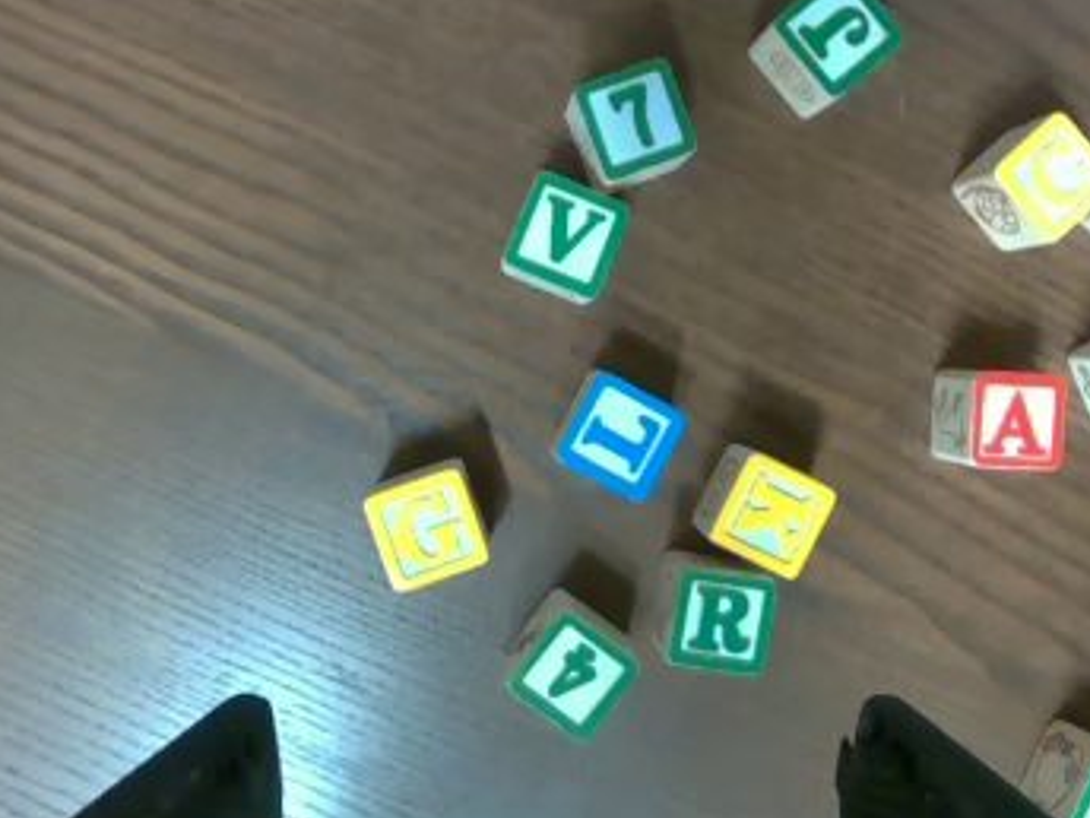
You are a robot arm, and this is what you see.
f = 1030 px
Is the yellow-faced cube located at (x=423, y=515) thinner than 7 centimetres in width?
Options: Yes | No
Answer: Yes
in the photo, does the yellow-faced cube located at (x=423, y=515) have to go down or up to get to the green-framed cube located at (x=568, y=233)?
Options: down | up
Answer: up
width of the green-framed cube located at (x=568, y=233) more than 2 centimetres?
Options: Yes | No
Answer: Yes
